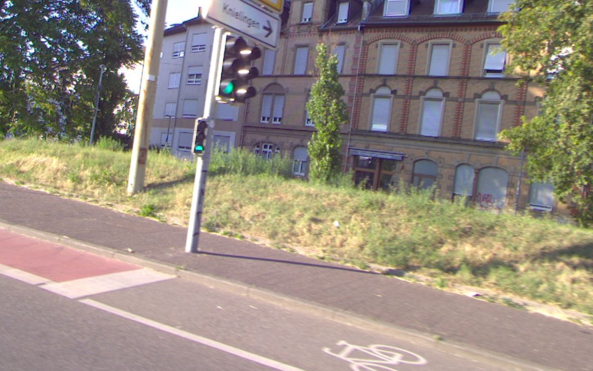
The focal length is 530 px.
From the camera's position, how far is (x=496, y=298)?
7.32 m

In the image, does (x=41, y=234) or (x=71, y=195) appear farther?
(x=71, y=195)

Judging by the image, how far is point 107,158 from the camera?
535 inches

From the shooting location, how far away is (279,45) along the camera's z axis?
823 centimetres

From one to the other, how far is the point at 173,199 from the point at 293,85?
28056 mm

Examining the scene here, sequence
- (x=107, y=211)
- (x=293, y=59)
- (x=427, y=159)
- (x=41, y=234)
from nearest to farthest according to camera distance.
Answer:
1. (x=41, y=234)
2. (x=107, y=211)
3. (x=427, y=159)
4. (x=293, y=59)

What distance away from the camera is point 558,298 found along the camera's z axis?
721 centimetres

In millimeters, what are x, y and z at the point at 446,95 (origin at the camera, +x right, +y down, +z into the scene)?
(8687, -5145, 32503)

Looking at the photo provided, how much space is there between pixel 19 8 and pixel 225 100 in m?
21.9

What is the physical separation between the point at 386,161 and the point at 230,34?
35022mm

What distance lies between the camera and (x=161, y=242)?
25.6 feet

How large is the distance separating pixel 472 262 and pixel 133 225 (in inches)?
215

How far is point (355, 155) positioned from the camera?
3498 centimetres

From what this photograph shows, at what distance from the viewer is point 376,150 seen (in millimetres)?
33948

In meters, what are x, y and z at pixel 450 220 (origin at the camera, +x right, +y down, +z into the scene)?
(2.52, 0.54, 9.30)

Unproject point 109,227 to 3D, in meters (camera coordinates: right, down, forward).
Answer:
(-3.05, 0.66, 8.42)

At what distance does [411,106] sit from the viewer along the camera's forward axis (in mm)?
33394

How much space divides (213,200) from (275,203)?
1.34 metres

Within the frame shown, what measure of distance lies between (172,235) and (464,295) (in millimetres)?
4342

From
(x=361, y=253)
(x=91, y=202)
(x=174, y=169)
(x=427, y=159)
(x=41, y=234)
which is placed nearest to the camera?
(x=41, y=234)

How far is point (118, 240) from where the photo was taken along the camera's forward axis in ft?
24.5

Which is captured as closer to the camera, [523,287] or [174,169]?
[523,287]

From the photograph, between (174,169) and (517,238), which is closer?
(517,238)
